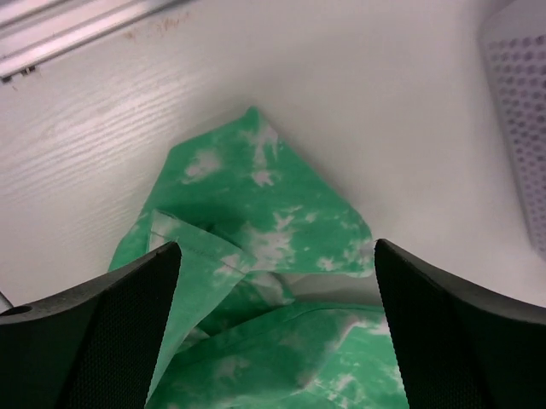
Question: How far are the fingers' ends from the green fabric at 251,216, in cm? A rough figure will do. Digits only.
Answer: 12

